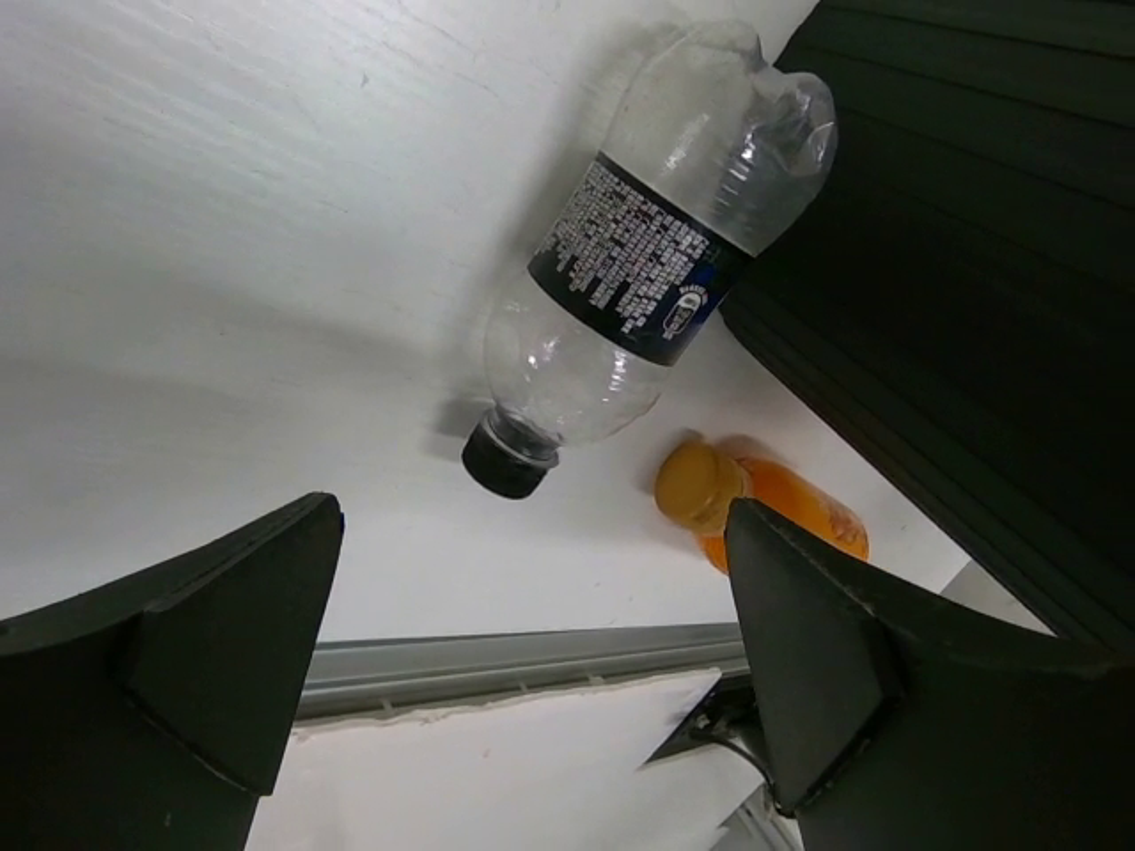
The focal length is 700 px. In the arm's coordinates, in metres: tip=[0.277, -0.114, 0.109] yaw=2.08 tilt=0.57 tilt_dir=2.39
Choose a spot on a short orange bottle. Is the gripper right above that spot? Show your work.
Short orange bottle: pixel (699, 479)
Spot straight below the gripper: (373, 306)
Offset right in the image ≈ 0.125 m
Offset up in the image ≈ -0.118 m
Image right, in the arm's axes = (cos(yaw), sin(yaw)) = (cos(2.08), sin(2.08)) = (-0.487, 0.873)
Image up, in the arm's axes = (-sin(yaw), cos(yaw)) = (-0.873, -0.487)
Move = offset right * image right + offset up * image up = 0.125 * (-0.487, 0.873) + (-0.118) * (-0.873, -0.487) = (0.042, 0.167) m
Goal = tip + move = (0.277, -0.114) + (0.042, 0.167) = (0.319, 0.053) m
Distance to move = sqrt(0.042^2 + 0.167^2) = 0.172 m
Lined up (within 0.02 m)? 0.172 >= 0.02, so no
